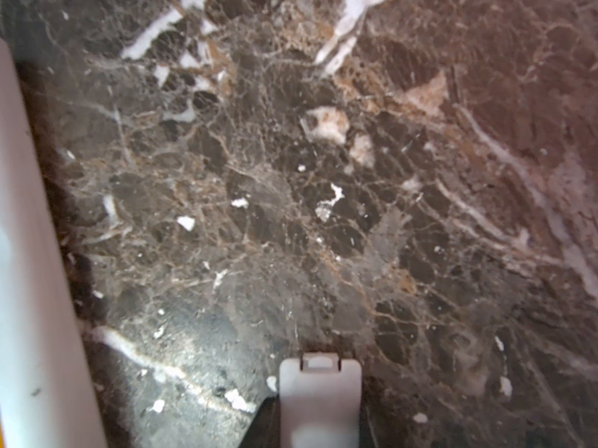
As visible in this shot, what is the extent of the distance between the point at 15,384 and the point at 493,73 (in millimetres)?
175

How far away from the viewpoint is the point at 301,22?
0.11 meters

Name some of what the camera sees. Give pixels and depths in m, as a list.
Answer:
- cover [319,400]: 0.088 m

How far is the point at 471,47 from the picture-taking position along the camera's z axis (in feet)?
0.34

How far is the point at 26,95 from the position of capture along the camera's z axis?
4.76 inches

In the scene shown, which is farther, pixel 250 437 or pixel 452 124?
pixel 452 124

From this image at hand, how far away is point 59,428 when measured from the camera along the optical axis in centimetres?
8.8

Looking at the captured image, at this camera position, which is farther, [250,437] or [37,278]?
[37,278]

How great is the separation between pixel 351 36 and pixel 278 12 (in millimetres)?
28

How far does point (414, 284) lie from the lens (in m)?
0.10

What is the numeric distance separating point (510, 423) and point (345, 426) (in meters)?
0.05

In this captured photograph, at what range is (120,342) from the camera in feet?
0.35

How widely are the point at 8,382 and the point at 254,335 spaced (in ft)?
0.23

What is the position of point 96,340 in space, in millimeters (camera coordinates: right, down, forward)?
(-71, 39, 107)

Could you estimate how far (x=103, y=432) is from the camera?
99 millimetres

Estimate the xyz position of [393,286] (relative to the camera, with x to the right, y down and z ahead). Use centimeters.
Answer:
(3.2, 2.0, 9.6)

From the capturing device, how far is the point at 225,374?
0.10 metres
